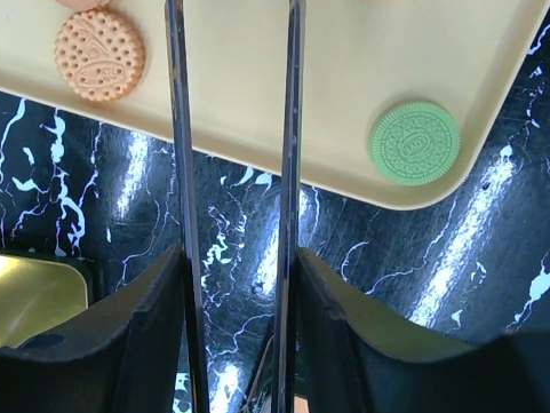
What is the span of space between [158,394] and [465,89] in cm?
20.7

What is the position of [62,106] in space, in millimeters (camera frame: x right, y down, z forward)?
(-117, -55, 238)

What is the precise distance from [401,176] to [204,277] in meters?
0.136

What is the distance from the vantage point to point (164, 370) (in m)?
0.107

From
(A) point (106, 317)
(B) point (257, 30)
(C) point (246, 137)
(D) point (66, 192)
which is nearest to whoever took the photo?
(A) point (106, 317)

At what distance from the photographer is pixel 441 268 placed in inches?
10.77

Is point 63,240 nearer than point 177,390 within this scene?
Yes

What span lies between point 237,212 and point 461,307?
0.149 meters

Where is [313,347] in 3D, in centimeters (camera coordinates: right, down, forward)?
(0.9, 3.3, 10.8)

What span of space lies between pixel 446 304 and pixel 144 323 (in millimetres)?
238

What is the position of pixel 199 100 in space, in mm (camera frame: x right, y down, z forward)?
(-42, -59, 243)

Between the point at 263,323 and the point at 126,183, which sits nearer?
the point at 126,183

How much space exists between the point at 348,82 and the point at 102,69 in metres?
0.130

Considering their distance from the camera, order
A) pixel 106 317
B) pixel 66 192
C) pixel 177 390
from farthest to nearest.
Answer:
pixel 177 390 > pixel 66 192 > pixel 106 317

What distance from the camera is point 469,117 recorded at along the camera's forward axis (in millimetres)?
235

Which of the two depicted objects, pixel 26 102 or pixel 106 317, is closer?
pixel 106 317

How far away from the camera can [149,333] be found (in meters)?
0.091

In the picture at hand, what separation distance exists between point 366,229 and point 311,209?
3.4 cm

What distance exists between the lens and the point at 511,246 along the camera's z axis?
26.5cm

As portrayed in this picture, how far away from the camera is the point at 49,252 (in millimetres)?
290

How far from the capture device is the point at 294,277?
0.455 ft

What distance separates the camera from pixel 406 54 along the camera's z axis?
228mm

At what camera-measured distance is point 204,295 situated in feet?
0.959
